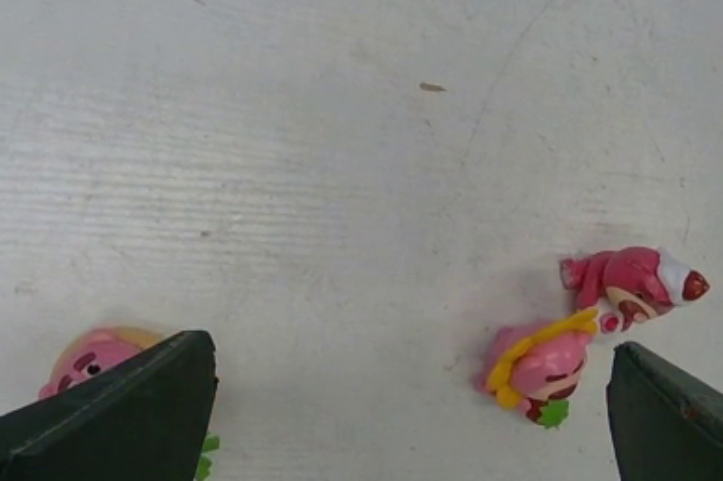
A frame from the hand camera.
Looking at the pink-red toy at pixel <642, 281>, how wide is it? (Unit: millimetres) Just the number.
Answer:
34
What's the depth to the pink-red toy at pixel <642, 281>? (Unit: millimetres) Just the number.
Answer:
322
